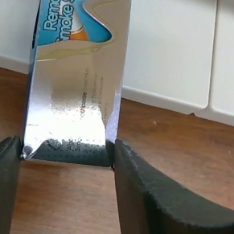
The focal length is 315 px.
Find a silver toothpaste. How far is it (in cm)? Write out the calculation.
Location: (79, 53)
Endpoints: (35, 25), (126, 34)
Size in the image = √((126 − 35)² + (34 − 25)²) = 91 px
Actual size ≈ 4.6 cm
Depth = focal length × actual size ÷ size in the image = 315 × 4.6 ÷ 91 = 15.9 cm
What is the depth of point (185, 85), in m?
0.212
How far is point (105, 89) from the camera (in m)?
0.154
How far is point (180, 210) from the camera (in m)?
0.071
